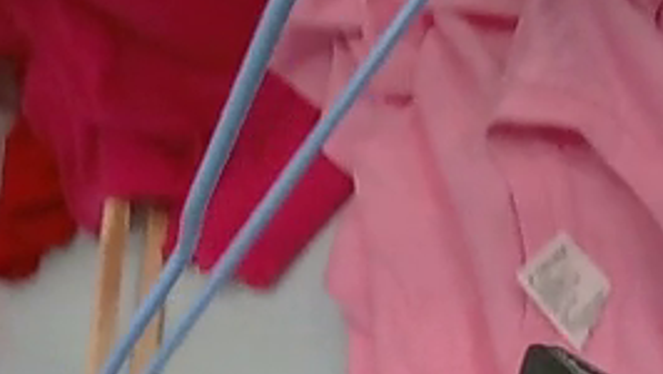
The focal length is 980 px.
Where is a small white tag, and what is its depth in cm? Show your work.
Pixel: (562, 280)
Opposite edges: (535, 256), (597, 318)
Size in the image = √((597 - 535)² + (318 - 256)²) = 88 px
Physical size ≈ 3.4 cm
Depth = focal length · physical size / size in the image = 980 · 3.4 / 88 = 37.9 cm
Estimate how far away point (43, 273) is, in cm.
78.7
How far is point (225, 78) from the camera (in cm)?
63.8
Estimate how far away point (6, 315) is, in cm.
81.0
